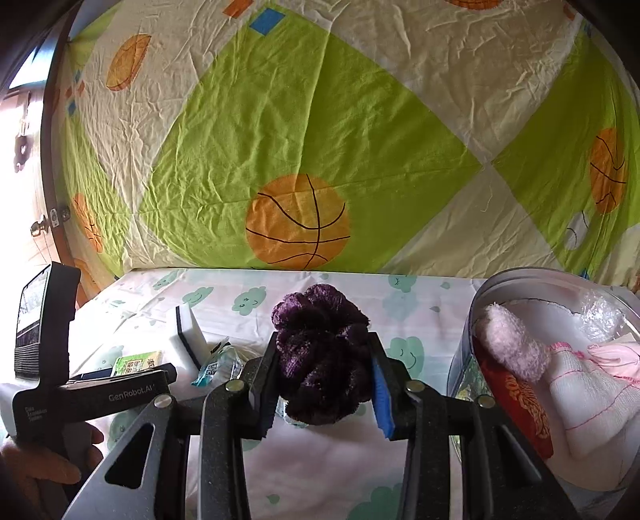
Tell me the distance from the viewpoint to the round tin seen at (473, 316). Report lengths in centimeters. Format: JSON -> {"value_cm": 16.0}
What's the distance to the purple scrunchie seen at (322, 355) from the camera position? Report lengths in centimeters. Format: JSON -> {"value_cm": 9.5}
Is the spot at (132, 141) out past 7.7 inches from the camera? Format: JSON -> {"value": true}
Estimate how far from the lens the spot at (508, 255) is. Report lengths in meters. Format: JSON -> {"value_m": 0.298}
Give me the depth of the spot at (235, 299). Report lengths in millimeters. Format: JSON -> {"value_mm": 330}
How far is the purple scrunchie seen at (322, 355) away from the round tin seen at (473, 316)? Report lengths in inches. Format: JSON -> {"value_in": 5.2}
